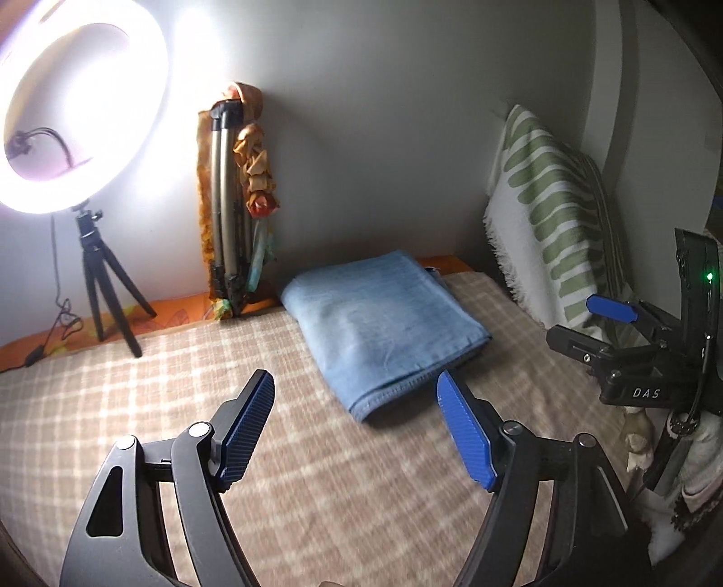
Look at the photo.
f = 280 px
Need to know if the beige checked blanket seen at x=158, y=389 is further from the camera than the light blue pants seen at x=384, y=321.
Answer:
no
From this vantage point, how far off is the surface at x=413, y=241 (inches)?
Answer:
22.5 inches
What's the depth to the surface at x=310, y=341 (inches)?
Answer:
13.5 inches
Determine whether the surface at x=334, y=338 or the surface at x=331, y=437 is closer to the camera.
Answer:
the surface at x=331, y=437
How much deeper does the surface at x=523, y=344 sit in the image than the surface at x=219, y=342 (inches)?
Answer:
3.3 inches
